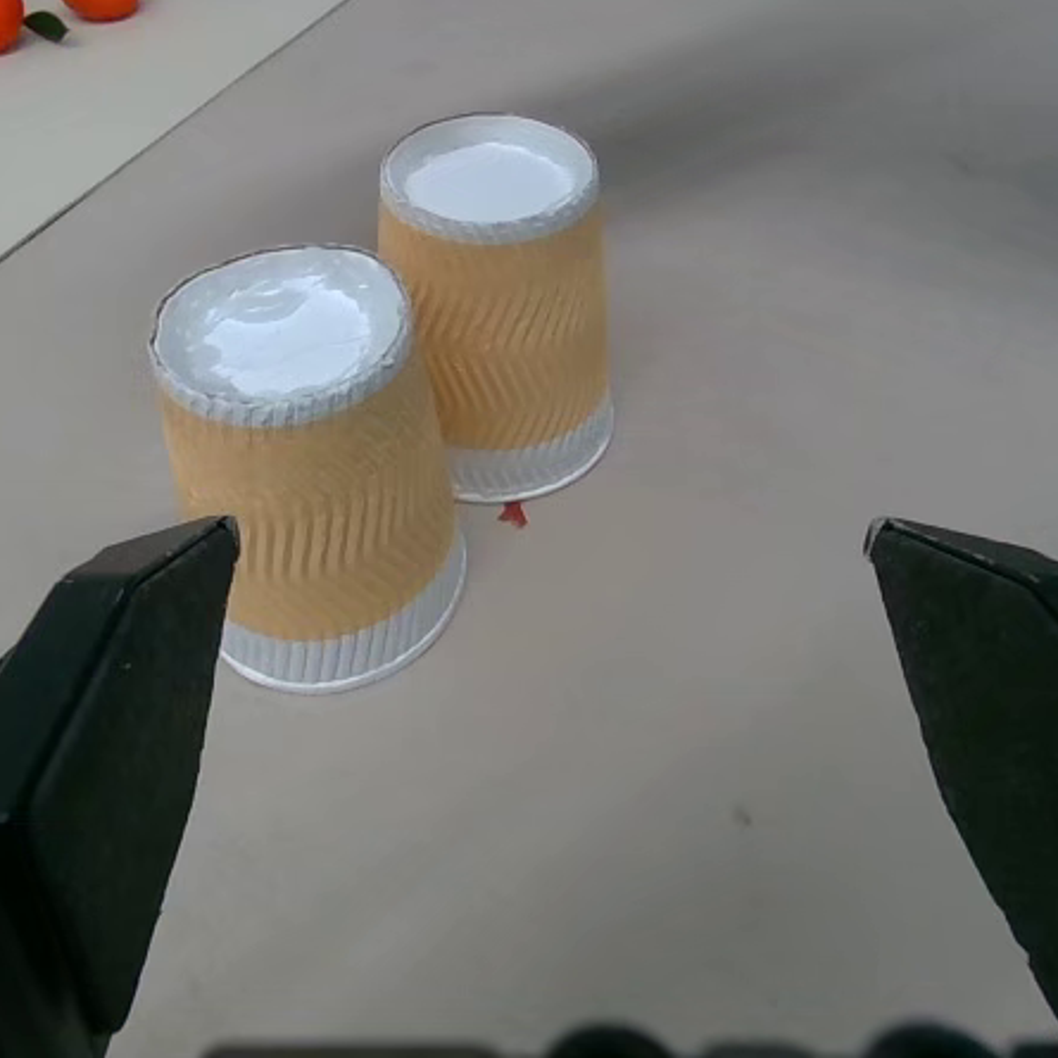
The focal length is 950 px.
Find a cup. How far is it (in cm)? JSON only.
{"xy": [291, 374], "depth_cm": 19.0}
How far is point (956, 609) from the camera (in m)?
0.087
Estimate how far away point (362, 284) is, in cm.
20.2
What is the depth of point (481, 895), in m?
0.199
